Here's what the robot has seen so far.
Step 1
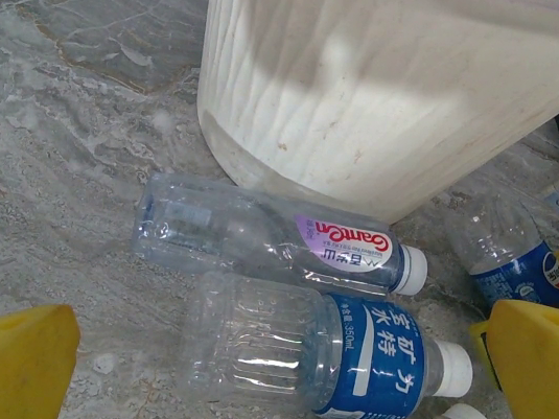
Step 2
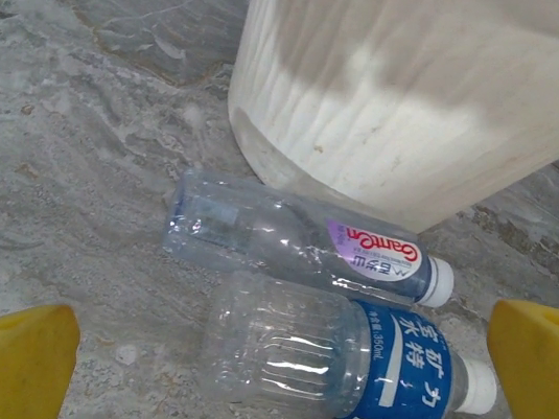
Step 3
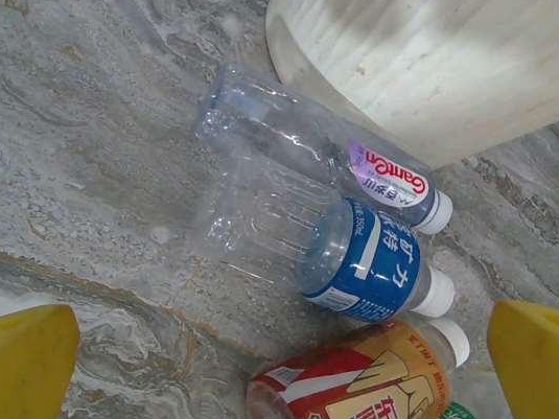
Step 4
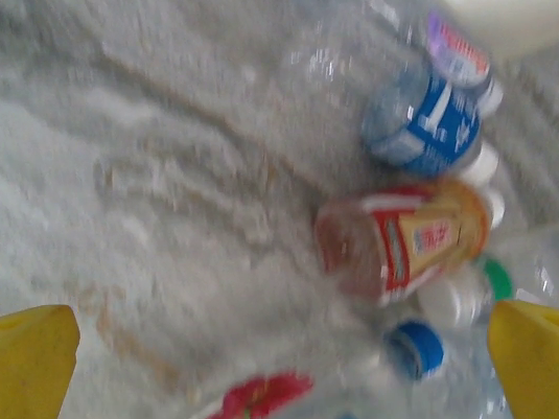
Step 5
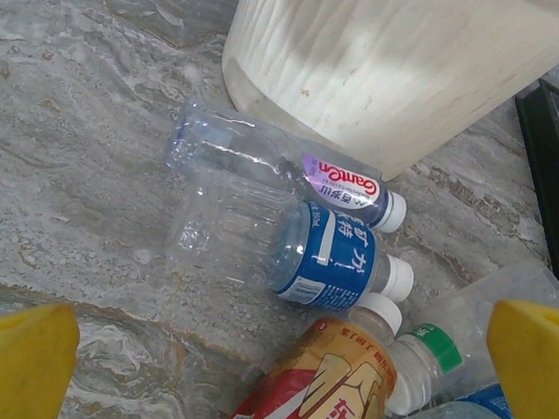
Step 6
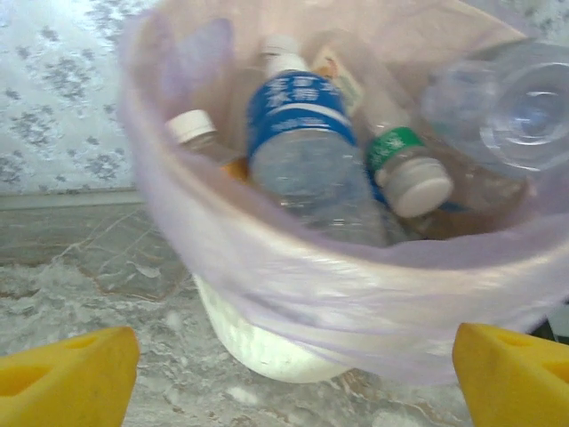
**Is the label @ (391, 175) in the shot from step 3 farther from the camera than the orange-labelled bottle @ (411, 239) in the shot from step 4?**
Yes

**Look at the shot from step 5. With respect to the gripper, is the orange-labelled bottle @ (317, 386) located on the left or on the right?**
Right

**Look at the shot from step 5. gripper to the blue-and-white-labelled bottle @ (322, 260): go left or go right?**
Right

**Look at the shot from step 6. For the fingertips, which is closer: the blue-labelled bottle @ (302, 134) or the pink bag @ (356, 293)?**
The pink bag

